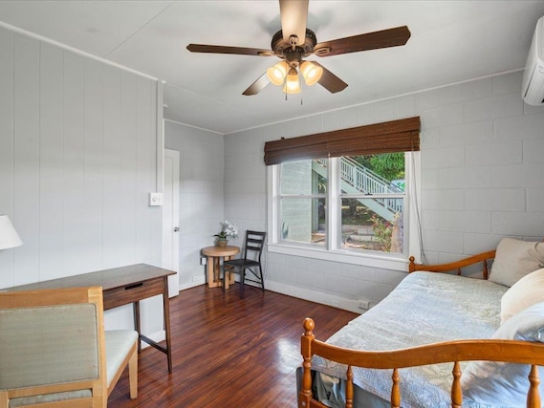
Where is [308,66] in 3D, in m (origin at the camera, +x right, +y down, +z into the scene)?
(0.22, -0.85, 1.67)

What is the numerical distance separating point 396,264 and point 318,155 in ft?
5.10

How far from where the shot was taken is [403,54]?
6.93ft

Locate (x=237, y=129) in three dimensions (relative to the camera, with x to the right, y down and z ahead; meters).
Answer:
(-0.55, -1.18, 4.29)

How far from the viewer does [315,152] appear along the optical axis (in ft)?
11.5

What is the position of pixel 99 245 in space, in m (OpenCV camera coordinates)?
(-1.40, 0.33, 2.16)

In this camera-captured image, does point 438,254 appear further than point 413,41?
Yes

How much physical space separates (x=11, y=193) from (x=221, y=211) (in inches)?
115

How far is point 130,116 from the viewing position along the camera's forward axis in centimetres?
234

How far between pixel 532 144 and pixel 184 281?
4154 millimetres

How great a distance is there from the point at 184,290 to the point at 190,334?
1347mm

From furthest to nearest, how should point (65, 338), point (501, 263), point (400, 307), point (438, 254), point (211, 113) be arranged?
point (211, 113), point (438, 254), point (501, 263), point (400, 307), point (65, 338)

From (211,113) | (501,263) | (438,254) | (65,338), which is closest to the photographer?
(65,338)

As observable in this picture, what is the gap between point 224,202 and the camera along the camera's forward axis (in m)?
4.57

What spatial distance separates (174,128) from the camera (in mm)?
3854

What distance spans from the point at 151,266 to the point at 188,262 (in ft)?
5.80

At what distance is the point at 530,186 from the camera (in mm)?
2323

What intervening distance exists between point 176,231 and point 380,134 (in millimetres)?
2921

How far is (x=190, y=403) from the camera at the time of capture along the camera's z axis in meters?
1.76

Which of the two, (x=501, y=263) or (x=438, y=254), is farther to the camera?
(x=438, y=254)

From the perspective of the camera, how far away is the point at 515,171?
7.81ft

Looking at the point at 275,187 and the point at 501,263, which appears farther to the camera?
the point at 275,187

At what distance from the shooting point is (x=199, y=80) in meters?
2.53
